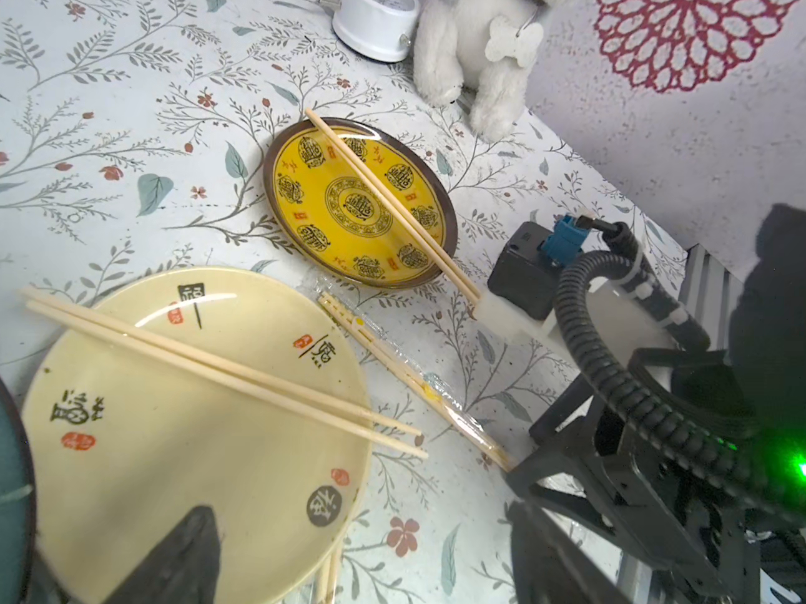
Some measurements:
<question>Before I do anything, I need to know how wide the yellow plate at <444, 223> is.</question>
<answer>I'd estimate 14.9 cm.</answer>
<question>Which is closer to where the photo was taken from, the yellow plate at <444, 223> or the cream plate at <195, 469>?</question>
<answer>Pretty sure it's the cream plate.</answer>
